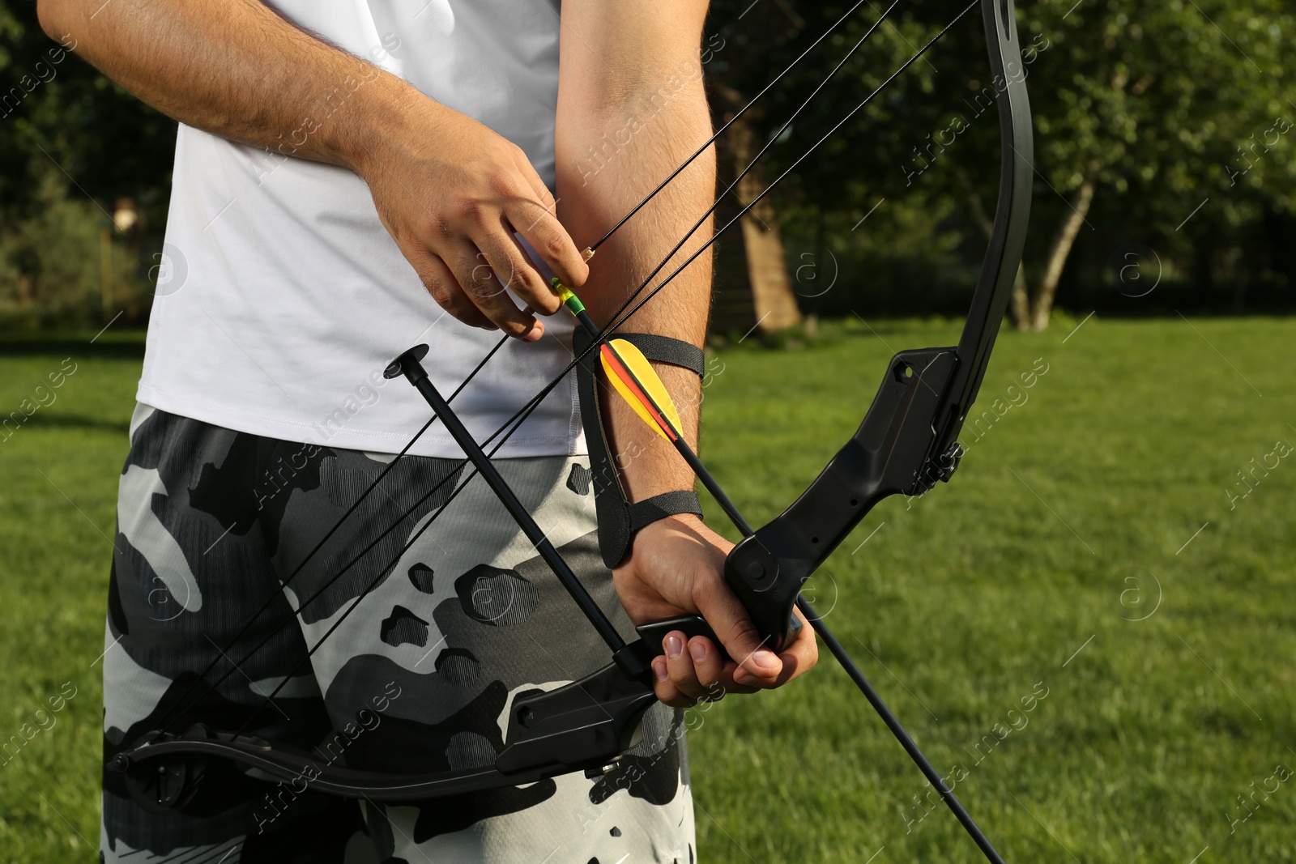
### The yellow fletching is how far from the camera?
40.0in

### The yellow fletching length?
2.8in

